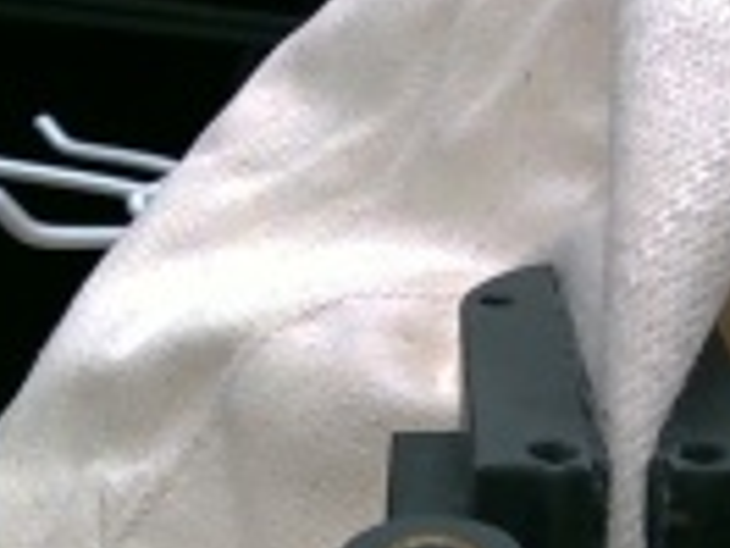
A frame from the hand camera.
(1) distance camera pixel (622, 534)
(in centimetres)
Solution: 8.1
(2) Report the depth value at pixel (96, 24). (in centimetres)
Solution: 140.0
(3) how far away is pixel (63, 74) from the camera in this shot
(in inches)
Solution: 55.0
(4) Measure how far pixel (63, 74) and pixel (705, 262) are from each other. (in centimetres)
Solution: 137.8
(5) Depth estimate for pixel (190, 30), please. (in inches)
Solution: 57.8
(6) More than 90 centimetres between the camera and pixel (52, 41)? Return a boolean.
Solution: True
